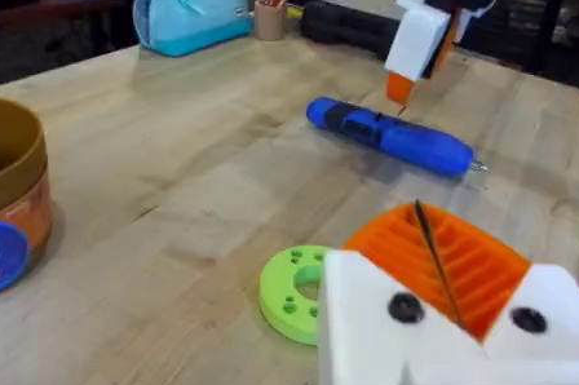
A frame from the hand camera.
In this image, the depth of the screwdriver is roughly 54.4 cm.
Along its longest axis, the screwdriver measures 22.7 cm.
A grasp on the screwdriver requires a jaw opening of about 4.3 cm.
